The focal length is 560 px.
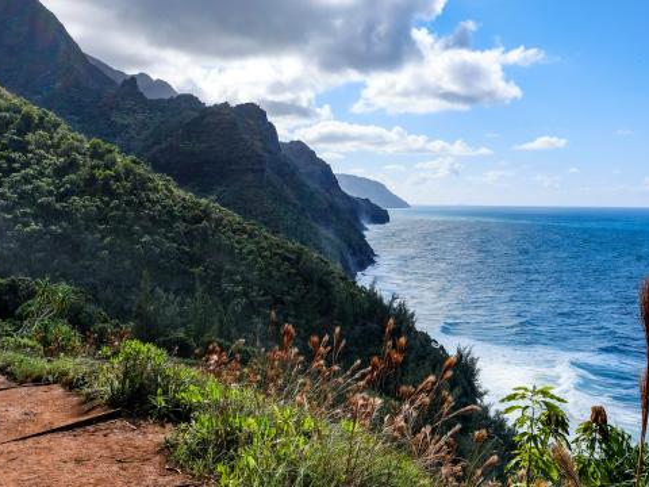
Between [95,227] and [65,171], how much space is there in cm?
532

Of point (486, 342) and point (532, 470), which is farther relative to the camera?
point (486, 342)

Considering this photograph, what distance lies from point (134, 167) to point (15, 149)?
630cm

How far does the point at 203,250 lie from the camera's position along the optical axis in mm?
29571

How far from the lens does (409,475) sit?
4.42 m

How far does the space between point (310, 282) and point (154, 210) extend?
9698 mm

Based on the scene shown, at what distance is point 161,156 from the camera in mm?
73322

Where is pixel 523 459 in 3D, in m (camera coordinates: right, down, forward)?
(1.36, 1.47, 3.86)

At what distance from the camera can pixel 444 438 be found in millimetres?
4217

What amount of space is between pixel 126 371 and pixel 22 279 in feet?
36.0

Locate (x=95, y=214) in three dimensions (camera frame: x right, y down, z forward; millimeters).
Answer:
(-10781, -1365, 26062)

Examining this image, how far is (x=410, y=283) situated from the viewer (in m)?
79.9

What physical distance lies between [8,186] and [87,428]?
22502 millimetres

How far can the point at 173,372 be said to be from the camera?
6222 millimetres

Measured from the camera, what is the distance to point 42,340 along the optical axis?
34.9 feet

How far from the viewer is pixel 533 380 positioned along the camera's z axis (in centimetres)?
3606

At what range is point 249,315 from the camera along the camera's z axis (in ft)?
87.3

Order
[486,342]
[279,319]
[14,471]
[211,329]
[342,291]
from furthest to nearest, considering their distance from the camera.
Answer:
1. [486,342]
2. [342,291]
3. [279,319]
4. [211,329]
5. [14,471]

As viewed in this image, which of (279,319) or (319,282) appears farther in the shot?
(319,282)

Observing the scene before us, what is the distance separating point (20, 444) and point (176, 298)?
19.2 meters

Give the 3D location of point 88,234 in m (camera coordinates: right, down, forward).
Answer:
(-10.48, -0.39, 24.60)

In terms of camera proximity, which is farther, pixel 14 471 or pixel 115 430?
pixel 115 430

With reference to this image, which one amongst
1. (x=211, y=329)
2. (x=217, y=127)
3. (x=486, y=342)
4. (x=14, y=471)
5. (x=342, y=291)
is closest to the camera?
(x=14, y=471)
